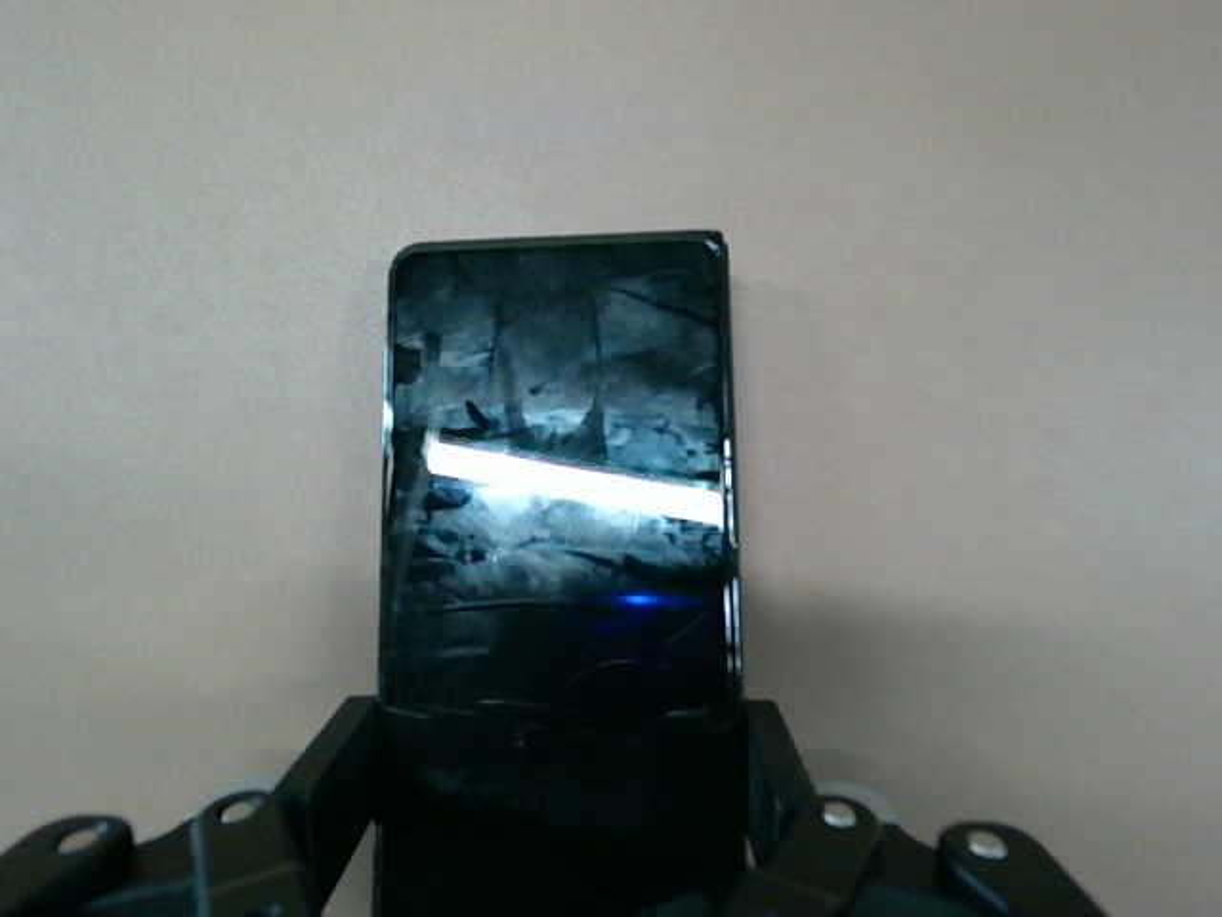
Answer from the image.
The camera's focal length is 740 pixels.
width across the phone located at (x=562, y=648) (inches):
2.8
